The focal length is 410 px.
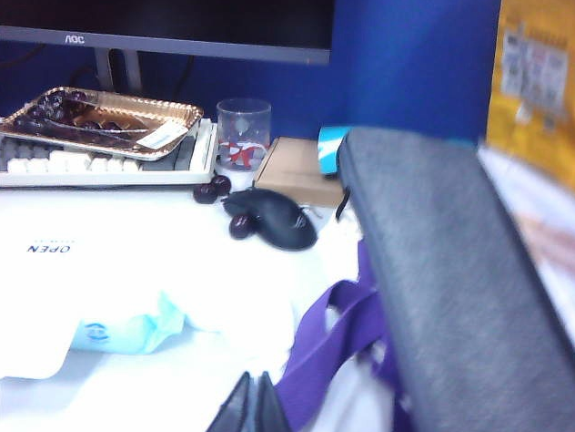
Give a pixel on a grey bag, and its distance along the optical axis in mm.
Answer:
(434,272), 280 mm

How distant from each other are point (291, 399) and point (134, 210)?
1.133 feet

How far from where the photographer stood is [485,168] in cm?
38.1

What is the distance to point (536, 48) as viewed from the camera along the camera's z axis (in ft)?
1.49

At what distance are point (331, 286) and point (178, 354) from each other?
0.13 metres

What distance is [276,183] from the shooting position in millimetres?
526

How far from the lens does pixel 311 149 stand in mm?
630

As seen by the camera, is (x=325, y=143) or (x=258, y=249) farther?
(x=325, y=143)

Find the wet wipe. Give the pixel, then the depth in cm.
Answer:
(241, 316), 34.6 cm

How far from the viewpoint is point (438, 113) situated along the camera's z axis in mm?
620

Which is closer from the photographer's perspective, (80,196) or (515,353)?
(515,353)

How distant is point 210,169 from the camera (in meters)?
0.53

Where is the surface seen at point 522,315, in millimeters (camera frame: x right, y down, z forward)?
(147, 62, 258)

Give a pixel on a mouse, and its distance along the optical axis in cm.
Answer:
(275, 221), 44.4 cm

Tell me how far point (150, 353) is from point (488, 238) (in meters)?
0.27

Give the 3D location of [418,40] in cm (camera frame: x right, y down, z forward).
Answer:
(18.2, -24.4, 57.5)

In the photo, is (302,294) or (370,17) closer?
(302,294)

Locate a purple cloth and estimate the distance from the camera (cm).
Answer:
(334,337), 26.6 cm

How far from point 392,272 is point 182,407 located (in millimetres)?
166

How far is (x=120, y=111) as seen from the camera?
59.4 cm

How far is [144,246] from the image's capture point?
43.9 cm
